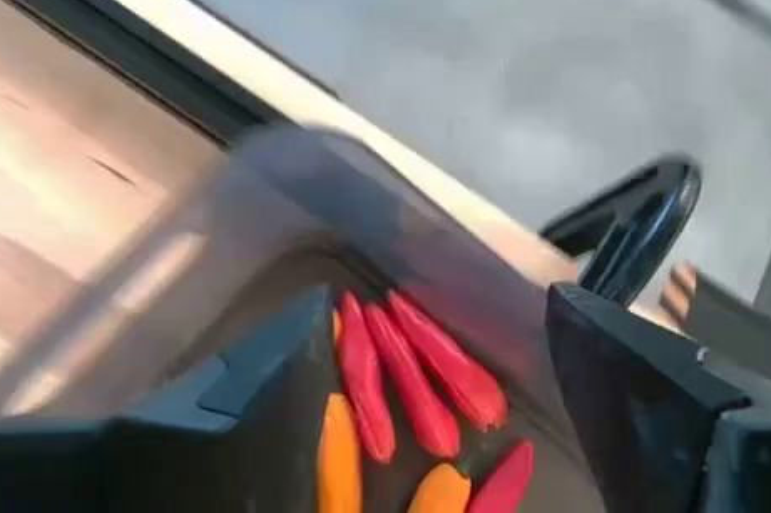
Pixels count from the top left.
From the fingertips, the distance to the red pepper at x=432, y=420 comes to 3.5 in.
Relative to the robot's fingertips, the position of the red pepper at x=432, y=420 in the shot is lower.
